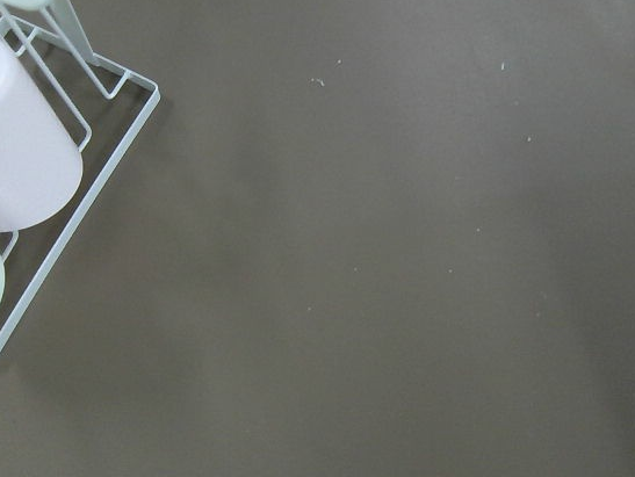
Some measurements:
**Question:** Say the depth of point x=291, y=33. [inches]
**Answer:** 17.7

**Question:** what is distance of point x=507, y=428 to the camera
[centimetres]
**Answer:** 38.6

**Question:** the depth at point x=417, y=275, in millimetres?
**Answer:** 407

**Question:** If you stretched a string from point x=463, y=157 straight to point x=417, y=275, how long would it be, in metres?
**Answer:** 0.110

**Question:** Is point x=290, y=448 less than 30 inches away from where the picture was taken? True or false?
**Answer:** true

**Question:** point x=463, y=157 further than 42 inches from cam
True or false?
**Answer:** false

